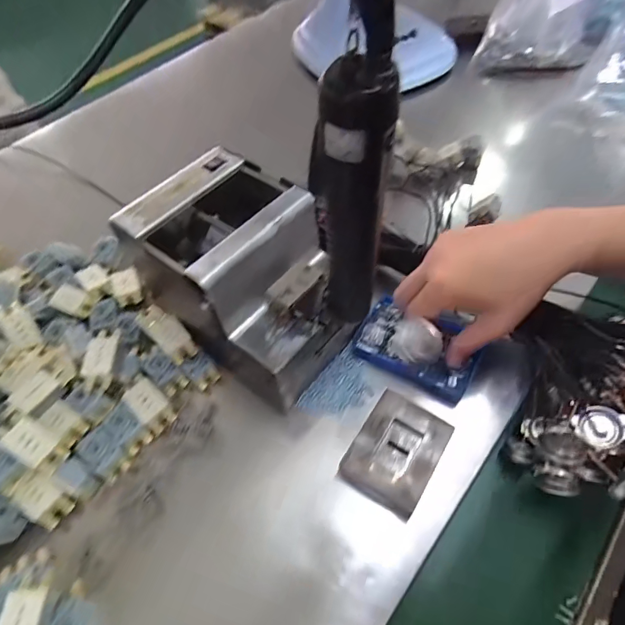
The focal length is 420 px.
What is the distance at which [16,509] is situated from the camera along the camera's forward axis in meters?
0.33

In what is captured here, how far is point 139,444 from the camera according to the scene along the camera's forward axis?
37.5 cm

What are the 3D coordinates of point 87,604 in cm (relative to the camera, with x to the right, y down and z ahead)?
(-16.5, 21.3, 30.9)

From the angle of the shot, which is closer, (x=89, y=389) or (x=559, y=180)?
(x=89, y=389)

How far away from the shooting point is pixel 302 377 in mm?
378

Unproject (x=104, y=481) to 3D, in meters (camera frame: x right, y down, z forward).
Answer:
(-0.178, 0.144, 0.362)

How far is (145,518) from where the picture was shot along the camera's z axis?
0.34 meters

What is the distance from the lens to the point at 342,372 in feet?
1.34

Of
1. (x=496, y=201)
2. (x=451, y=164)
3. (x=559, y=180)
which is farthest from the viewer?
(x=559, y=180)

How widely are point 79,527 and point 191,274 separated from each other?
23.7 centimetres

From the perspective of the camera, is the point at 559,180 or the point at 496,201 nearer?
the point at 496,201

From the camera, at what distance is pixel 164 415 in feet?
1.26

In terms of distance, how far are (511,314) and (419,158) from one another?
0.31 metres

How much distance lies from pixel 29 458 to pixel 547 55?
0.93 m

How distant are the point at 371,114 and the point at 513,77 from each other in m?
0.71

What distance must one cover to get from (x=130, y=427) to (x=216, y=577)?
158 mm

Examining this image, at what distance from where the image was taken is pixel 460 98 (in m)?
0.78

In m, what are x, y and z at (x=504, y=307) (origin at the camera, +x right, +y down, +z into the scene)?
(0.147, -0.004, 0.324)

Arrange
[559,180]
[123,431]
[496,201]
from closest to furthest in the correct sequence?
[123,431] < [496,201] < [559,180]

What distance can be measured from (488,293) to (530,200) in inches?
33.84

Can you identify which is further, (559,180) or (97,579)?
(559,180)

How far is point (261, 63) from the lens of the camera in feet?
1.34

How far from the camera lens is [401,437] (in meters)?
0.35
